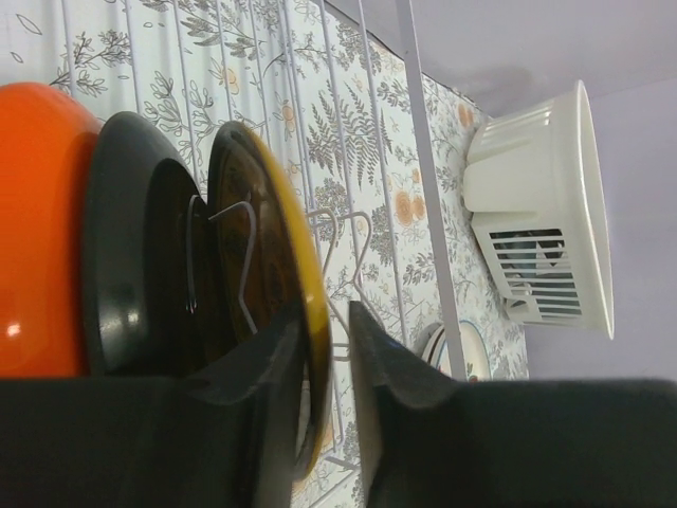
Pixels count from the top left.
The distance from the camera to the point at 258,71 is 29.6 cm.
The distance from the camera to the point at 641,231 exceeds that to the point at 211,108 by 52.4 cm.
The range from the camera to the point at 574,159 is 49.3 cm.
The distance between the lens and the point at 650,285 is 78.0 cm.
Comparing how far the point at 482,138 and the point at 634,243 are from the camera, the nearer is the point at 482,138.
